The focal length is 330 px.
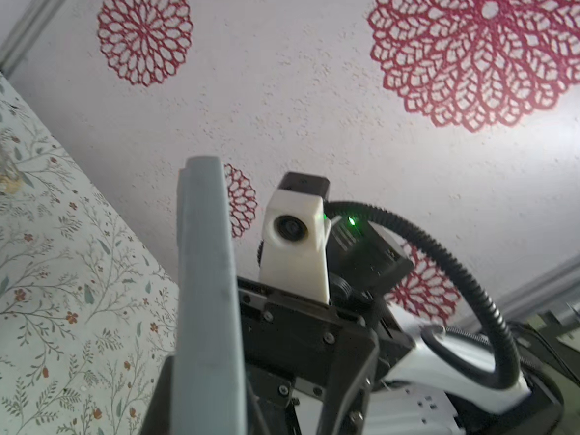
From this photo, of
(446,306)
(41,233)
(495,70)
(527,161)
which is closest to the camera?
(41,233)

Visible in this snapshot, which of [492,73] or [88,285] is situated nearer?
[88,285]

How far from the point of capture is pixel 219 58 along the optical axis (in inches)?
24.91

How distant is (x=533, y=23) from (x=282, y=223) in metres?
0.671

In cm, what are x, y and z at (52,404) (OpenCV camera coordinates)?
(-26.0, 19.7, 33.0)

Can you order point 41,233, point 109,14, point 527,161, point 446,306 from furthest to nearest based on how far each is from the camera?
point 446,306 > point 527,161 > point 109,14 > point 41,233

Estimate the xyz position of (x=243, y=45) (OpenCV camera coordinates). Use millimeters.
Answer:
(-92, -319, 630)

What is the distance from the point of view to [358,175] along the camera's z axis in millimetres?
719

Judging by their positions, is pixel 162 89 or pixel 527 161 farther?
pixel 527 161

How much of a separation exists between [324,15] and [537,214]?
52.7cm

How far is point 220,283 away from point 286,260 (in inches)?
6.54

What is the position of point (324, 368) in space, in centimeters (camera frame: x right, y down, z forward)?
(1.8, 8.8, 23.0)

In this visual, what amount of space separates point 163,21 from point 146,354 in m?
0.587

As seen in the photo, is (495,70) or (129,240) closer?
(129,240)

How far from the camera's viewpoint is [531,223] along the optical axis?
2.510 ft

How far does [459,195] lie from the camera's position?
742 millimetres

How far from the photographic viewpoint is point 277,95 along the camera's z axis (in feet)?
2.171

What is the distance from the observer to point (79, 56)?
23.79 inches

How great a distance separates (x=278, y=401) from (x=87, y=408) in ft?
0.950

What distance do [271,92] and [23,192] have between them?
0.483 meters

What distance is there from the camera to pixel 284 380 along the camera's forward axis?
0.229 metres

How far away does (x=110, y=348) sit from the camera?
44.1cm

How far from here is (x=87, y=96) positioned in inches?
24.82
